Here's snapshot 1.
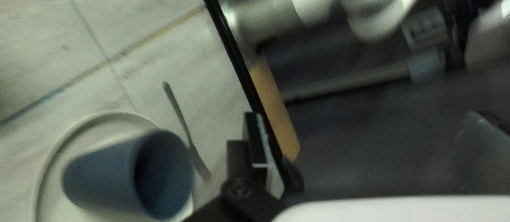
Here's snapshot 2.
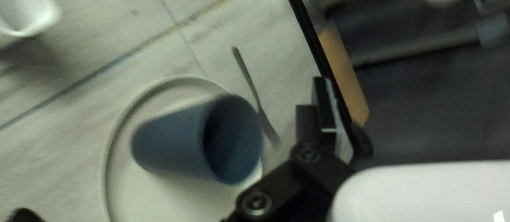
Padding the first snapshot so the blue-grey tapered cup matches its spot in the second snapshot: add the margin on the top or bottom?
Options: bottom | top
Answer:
bottom
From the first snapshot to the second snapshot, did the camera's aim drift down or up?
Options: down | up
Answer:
down
